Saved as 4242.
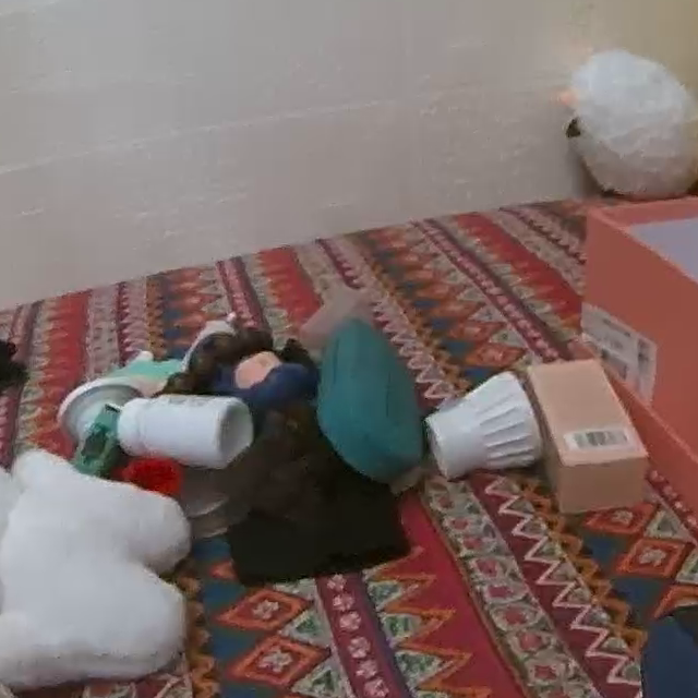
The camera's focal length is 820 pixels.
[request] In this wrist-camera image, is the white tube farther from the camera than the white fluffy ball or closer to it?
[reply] closer
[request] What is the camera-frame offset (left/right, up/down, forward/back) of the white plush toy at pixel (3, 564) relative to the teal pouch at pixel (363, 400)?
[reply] 7.4 inches to the left, 3.2 inches down, 3.5 inches back
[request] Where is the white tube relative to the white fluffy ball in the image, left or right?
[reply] left
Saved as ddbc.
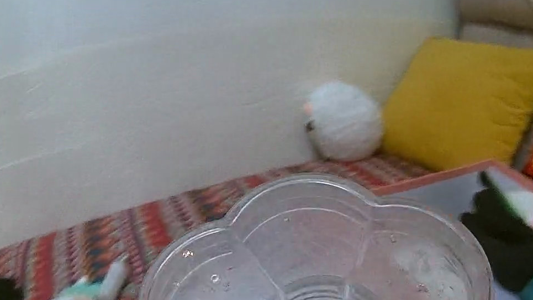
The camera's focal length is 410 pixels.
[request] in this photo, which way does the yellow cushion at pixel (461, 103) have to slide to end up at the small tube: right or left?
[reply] left
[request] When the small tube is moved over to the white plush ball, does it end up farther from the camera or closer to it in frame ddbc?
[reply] farther
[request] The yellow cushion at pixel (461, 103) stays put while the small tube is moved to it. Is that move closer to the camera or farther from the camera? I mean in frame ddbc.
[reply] farther
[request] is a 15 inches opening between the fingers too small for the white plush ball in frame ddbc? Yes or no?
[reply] no
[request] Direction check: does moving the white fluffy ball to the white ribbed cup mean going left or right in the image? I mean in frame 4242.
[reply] left
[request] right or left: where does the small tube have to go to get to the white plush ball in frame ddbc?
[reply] right
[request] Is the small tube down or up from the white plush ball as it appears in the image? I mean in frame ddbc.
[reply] down
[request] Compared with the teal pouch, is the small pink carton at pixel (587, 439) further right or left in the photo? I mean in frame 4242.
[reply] right
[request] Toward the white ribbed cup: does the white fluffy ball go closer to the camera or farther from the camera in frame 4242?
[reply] closer
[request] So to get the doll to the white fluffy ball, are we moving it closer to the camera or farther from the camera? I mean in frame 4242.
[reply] farther
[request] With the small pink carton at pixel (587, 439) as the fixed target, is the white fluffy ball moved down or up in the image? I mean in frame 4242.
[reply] down
